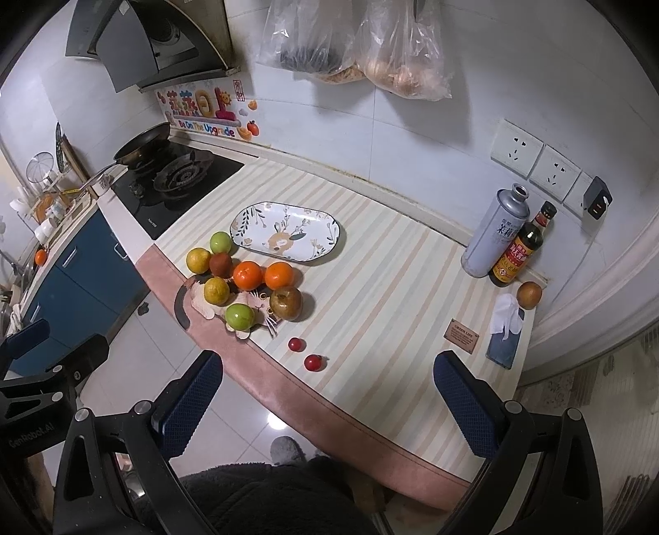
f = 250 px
I need to know if the point at (524, 309) is closer than 0.3 m to the camera. (yes/no)
No.
Checking: how far is the point at (434, 85) from my camera right now (m)?
0.275 m.
depth from camera for the point at (414, 460)
Report lengths in m.
0.347 m.
i need the depth for the point at (389, 90)
Report lengths in m.
0.318 m.
